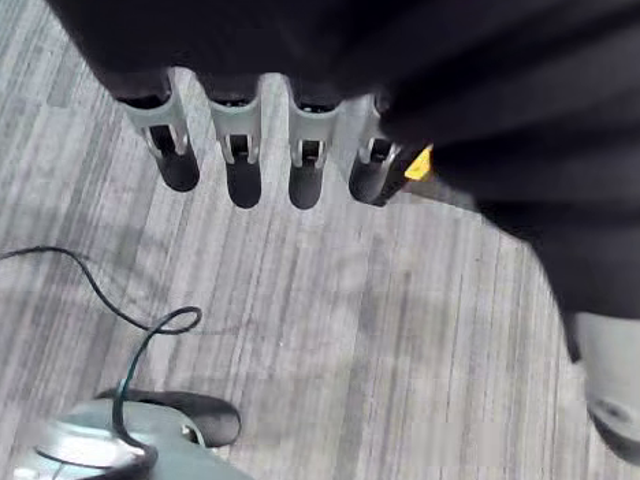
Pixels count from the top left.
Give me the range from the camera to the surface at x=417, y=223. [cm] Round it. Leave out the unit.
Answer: 72
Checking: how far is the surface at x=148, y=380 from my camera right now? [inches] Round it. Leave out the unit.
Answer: 22
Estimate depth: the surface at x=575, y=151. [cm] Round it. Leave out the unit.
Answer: 6
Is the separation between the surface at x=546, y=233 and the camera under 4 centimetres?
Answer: no
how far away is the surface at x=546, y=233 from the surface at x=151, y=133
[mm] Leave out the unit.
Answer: 119
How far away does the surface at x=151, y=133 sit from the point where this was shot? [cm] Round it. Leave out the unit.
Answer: 14
